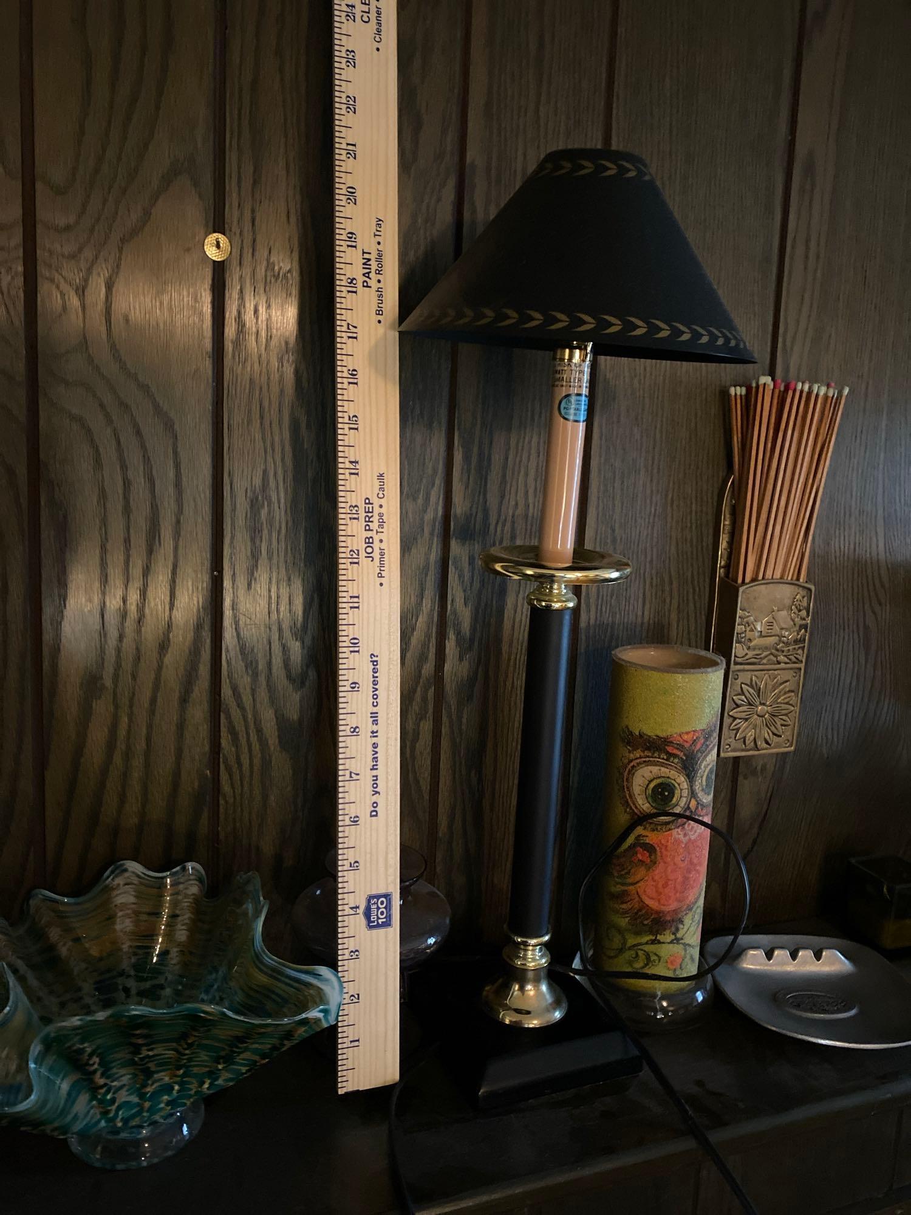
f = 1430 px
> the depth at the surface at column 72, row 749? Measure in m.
I'd say 0.808 m.
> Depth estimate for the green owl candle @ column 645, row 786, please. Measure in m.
Roughly 0.849 m from the viewpoint.
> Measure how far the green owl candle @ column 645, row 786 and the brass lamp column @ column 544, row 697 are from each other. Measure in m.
roughly 0.101 m
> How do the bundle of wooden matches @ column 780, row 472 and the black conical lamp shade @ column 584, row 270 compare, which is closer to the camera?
The black conical lamp shade is the nearer one.
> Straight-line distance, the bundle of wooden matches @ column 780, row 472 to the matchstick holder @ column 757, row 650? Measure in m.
roughly 0.116 m
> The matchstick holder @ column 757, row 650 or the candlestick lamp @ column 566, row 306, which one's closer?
The candlestick lamp is nearer.
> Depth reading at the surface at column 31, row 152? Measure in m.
Around 0.747 m.
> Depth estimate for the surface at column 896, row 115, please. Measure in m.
Close to 0.917 m.
